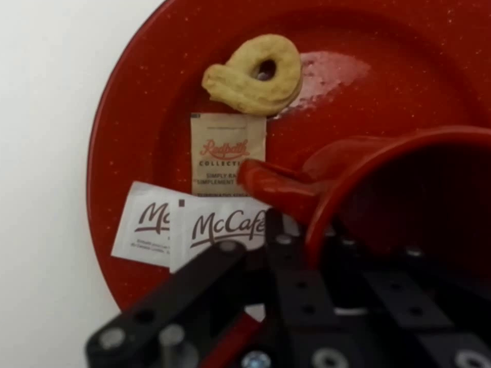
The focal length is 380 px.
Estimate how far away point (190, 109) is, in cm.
21.2
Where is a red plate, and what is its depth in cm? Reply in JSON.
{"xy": [418, 63], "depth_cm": 21.3}
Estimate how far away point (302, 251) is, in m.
0.12
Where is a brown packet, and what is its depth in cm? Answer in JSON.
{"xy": [229, 134], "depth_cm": 21.5}
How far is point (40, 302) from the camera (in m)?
0.23
